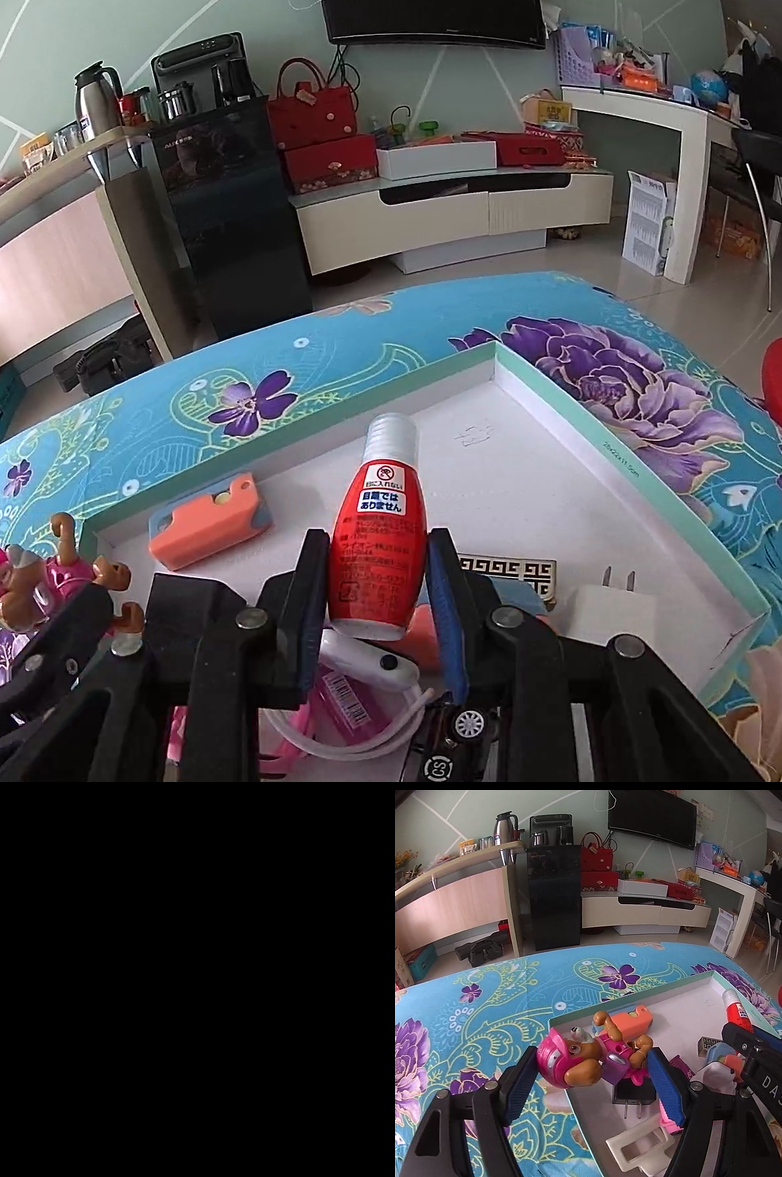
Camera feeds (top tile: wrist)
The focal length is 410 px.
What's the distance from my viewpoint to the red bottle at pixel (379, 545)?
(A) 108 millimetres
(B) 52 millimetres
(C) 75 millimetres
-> A
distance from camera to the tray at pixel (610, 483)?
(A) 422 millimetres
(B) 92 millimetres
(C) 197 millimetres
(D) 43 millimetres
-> C
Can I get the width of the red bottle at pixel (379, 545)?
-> 27 millimetres.
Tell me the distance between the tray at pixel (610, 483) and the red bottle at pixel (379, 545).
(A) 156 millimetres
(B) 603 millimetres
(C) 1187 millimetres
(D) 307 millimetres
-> A
